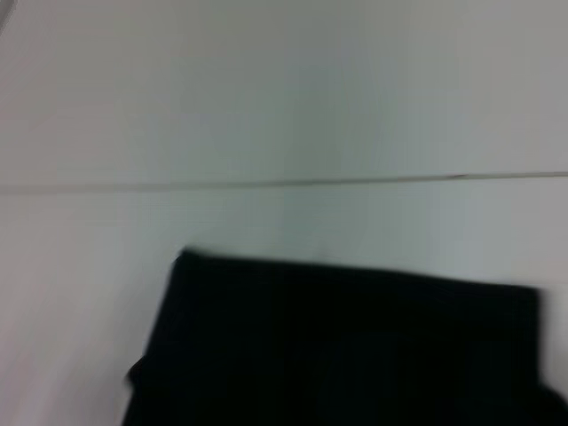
Query: Of the point at 548,387 and the point at 186,232, which is a longer way from the camera? Answer in a sentence.
Result: That's the point at 186,232.
Query: Which is the closer of the two, the point at 374,66 or the point at 73,60? Answer in a sentence.
Result: The closer one is the point at 374,66.
Query: Depth check: is the point at 347,216 in front of the point at 230,126 from the camera's point of view? (Y/N)
Result: Y.
Query: what's the real distance the point at 186,232 to the point at 230,126
Tell me briefly.
Result: ~10.9 cm
Query: How far away does the point at 146,193 sit from the point where this was shot? Tell me briefly.
Result: Close to 51.0 cm.
